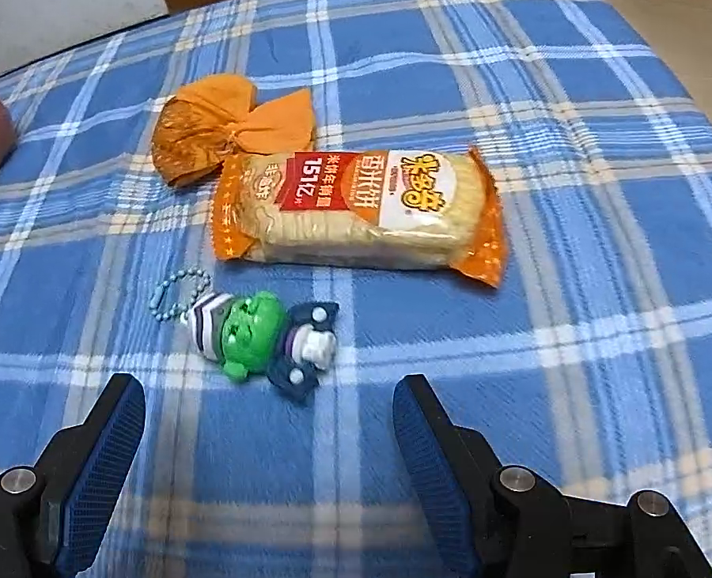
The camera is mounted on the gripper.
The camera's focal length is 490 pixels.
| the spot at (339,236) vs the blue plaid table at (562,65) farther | The blue plaid table at (562,65) |
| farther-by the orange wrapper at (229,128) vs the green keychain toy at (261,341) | 2.0 inches |
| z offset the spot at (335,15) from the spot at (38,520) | 7.5 inches |
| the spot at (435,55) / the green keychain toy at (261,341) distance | 6.6 inches |
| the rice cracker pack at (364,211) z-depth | 5.7 inches |
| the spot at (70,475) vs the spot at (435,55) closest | The spot at (70,475) |
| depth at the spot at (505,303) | 5.7 inches |
